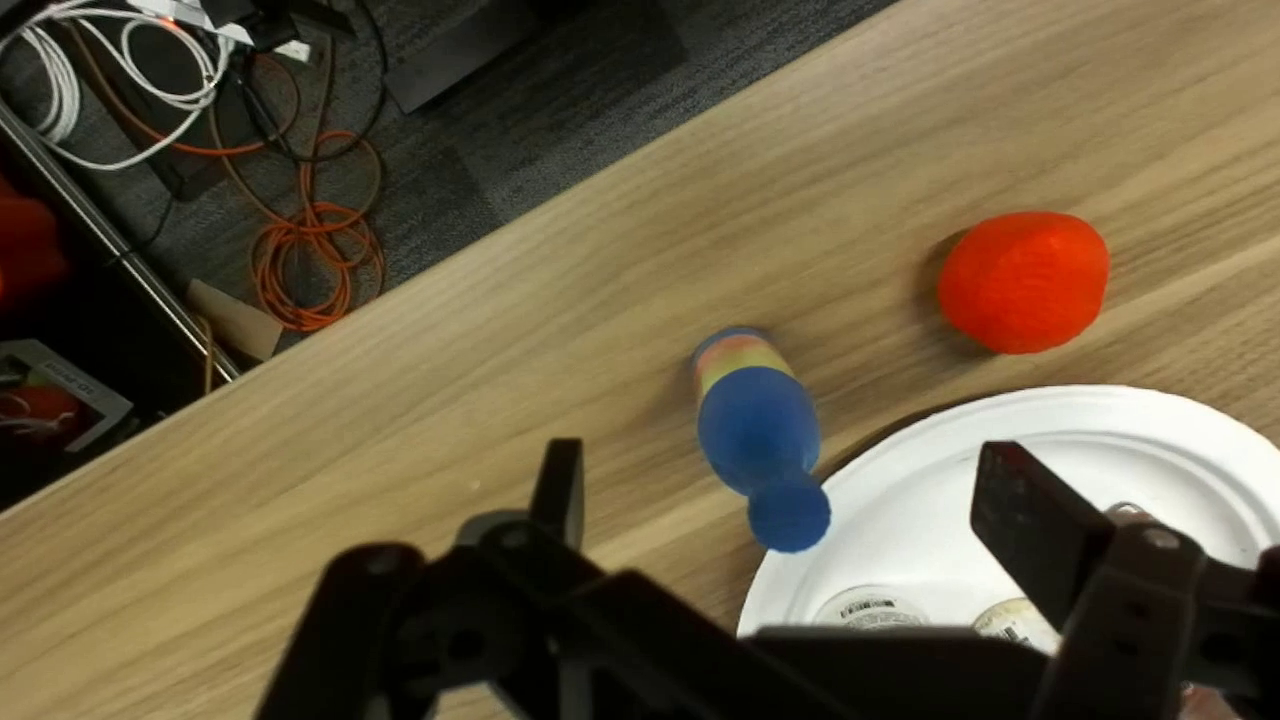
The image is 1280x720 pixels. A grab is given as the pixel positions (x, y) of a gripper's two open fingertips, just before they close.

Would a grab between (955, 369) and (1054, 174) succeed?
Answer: Yes

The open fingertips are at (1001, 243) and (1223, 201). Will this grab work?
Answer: No

